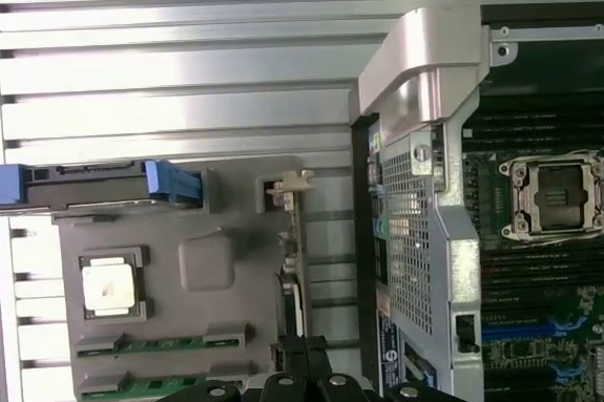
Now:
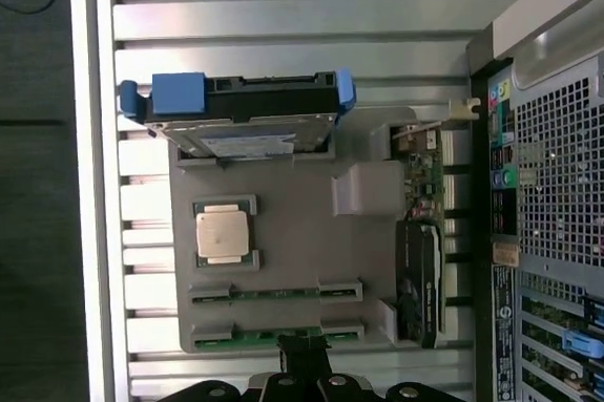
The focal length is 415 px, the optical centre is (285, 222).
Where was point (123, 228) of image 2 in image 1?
[15, 280]
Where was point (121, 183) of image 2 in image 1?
[12, 235]
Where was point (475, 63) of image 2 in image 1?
[353, 114]
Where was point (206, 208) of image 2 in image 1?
[92, 261]
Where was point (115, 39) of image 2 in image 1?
[1, 94]
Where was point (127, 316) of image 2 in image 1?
[23, 367]
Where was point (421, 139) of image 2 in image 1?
[283, 198]
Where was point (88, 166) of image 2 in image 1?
out of view
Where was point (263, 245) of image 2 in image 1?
[152, 295]
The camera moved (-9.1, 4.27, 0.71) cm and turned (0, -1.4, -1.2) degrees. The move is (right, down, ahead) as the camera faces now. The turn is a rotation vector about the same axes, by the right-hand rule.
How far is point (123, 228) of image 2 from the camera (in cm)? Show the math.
Match in image 1: (15, 280)
Lens distortion: small
Without the rotation = (15, 280) rotated by (0, 1.4, 1.2) degrees = (28, 274)
Parallax in x = 28 - 123 = -95 px
Pixels from centre = 28 - 285 = -257 px
Depth = (focal length * move right - pixels from centre * move ahead) / parallax = (415 * (-9.1) - (-257) * 0.71) / (-95) = (-3776.5 - (-182.47)) / (-95) = -3594.03 / (-95) = 37.8 cm
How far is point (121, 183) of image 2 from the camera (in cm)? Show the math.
Match in image 1: (12, 235)
Lens distortion: small
Without the rotation = (12, 235) rotated by (0, 1.4, 1.2) degrees = (26, 229)
Parallax in x = 26 - 121 = -95 px
Pixels from centre = 26 - 285 = -259 px
Depth = (focal length * move right - pixels from centre * move ahead) / parallax = (415 * (-9.1) - (-259) * 0.71) / (-95) = (-3776.5 - (-183.89)) / (-95) = -3592.61 / (-95) = 37.8 cm
